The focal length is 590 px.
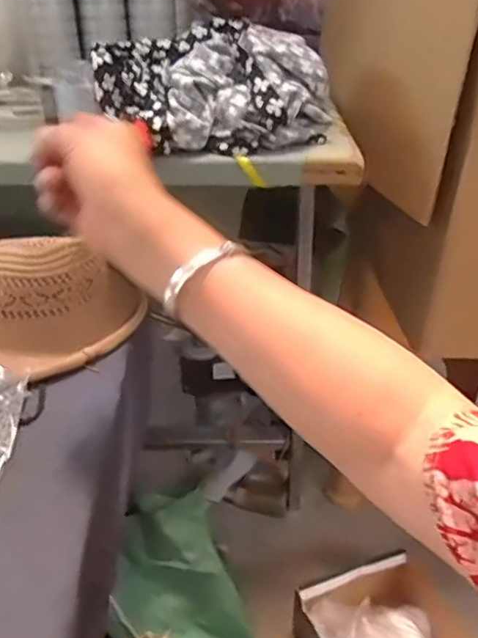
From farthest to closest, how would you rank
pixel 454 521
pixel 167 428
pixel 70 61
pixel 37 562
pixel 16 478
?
pixel 167 428, pixel 70 61, pixel 16 478, pixel 37 562, pixel 454 521

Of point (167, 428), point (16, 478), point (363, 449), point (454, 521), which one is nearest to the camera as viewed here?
point (454, 521)

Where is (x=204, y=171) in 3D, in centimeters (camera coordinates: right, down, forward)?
(-3.3, -14.4, 57.1)

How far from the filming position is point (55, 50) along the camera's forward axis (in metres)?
0.767

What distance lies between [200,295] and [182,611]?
58.5cm

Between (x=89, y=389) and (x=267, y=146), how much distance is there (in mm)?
293

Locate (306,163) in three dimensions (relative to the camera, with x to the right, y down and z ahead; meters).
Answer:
(0.065, -0.151, 0.566)

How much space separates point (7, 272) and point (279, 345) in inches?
12.86

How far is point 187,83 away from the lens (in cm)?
55.1

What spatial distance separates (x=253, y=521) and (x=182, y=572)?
1.007 feet

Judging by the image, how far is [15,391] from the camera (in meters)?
0.545

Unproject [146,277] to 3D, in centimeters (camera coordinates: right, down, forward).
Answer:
(-5.8, -2.6, 36.8)

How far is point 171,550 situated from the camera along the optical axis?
29.82 inches

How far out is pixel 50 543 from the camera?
0.424m

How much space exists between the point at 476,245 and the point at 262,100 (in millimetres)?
299

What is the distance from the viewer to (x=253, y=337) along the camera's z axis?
0.340 m

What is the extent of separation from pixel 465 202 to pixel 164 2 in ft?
1.578

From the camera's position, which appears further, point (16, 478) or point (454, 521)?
point (16, 478)

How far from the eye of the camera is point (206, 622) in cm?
81.3

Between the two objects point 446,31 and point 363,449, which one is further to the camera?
point 446,31

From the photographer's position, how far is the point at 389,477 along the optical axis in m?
0.325

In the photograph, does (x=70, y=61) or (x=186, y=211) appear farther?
(x=70, y=61)

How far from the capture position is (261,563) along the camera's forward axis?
1017 mm
